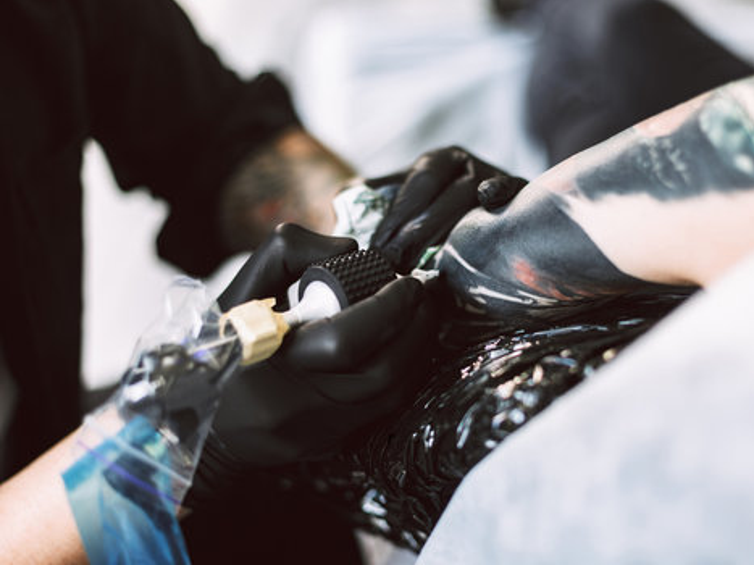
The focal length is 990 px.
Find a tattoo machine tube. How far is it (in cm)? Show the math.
Pixel: (309, 301)
Endpoints: (238, 338), (386, 260)
Apparent size = √((386 - 238)² + (338 - 260)²) = 167 px
Physical size ≈ 8.2 cm
Distance = focal length · physical size / apparent size = 990 · 8.2 / 167 = 48.6 cm
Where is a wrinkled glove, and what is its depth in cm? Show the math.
Pixel: (312, 367)
Endpoints: (199, 502), (399, 280)
Apparent size = √((399 - 199)² + (502 - 280)²) = 299 px
Physical size ≈ 14.8 cm
Distance = focal length · physical size / apparent size = 990 · 14.8 / 299 = 49.0 cm
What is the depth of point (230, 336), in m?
0.471
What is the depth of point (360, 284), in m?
0.488
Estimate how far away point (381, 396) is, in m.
0.498
